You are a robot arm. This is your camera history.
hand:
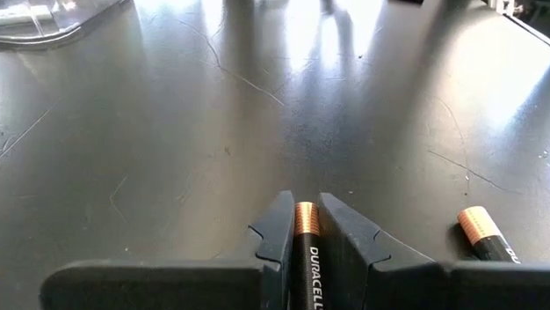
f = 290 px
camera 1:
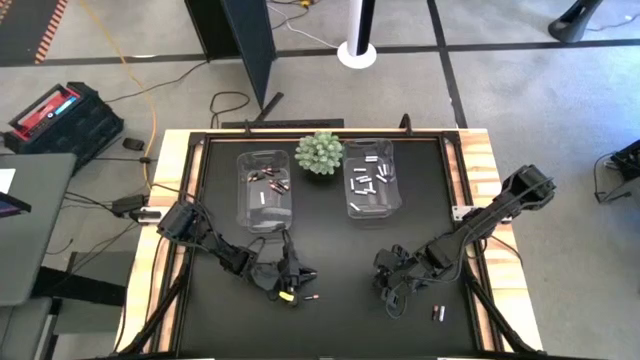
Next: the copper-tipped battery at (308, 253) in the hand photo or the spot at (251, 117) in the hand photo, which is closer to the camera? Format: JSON {"estimate": "copper-tipped battery at (308, 253) in the hand photo"}
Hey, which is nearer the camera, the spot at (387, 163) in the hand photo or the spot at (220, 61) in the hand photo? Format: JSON {"estimate": "spot at (387, 163) in the hand photo"}
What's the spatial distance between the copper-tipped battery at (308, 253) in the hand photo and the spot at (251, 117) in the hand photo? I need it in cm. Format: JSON {"estimate_cm": 11.8}
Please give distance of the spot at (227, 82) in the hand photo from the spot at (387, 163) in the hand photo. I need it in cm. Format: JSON {"estimate_cm": 12.7}
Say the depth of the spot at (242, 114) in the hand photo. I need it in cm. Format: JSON {"estimate_cm": 18.9}
